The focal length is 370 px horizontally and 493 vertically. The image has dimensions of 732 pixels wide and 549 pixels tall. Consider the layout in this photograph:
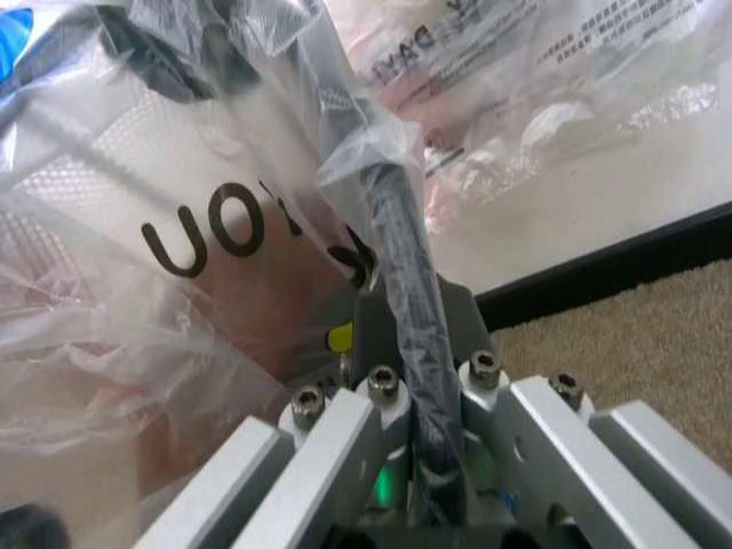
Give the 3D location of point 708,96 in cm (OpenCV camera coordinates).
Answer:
(24.0, -9.5, 25.4)

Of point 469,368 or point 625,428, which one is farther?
point 469,368

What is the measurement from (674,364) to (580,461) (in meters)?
0.400

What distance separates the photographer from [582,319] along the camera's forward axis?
0.439m

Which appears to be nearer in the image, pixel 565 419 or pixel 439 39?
pixel 565 419

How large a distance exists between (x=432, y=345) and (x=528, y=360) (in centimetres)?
40.8

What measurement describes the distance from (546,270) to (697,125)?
17.0 cm

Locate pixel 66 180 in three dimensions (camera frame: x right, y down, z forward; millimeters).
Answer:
(-115, -29, 142)

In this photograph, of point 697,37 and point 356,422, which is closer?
point 356,422

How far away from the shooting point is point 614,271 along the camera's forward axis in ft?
1.370

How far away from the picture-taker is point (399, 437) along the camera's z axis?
0.297 feet

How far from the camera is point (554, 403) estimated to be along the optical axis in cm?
7.6

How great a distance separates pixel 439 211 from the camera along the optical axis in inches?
13.08

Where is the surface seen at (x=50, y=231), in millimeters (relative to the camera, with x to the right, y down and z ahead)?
(-126, -14, 147)

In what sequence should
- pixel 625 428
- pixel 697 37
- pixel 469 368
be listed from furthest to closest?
pixel 697 37 > pixel 469 368 > pixel 625 428

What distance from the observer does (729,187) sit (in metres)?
0.347

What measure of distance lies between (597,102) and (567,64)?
0.029 m

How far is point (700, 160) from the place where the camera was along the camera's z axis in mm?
340

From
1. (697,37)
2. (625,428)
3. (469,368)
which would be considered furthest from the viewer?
(697,37)

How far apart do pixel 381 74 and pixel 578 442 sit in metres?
0.288

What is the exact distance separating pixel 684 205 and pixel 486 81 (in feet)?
0.793

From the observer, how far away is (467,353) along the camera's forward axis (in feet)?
0.339

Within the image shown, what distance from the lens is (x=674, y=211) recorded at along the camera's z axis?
14.56 inches
